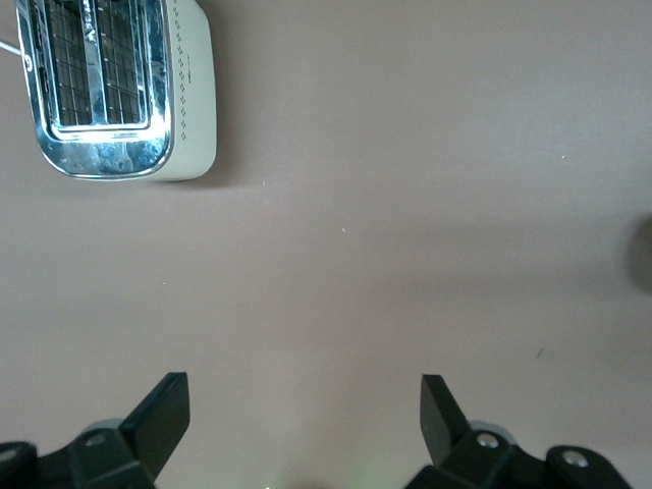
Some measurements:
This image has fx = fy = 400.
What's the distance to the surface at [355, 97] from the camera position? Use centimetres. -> Looks like 57.2 centimetres.
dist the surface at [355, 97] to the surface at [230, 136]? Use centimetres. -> It's about 19.1 centimetres.
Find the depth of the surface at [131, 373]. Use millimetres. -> Roughly 652 millimetres from the viewpoint.
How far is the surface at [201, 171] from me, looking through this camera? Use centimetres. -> It's about 55.6 centimetres away.
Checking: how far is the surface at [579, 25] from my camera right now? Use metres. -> Maybe 0.550 metres.
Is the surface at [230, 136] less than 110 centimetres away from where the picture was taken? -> Yes.
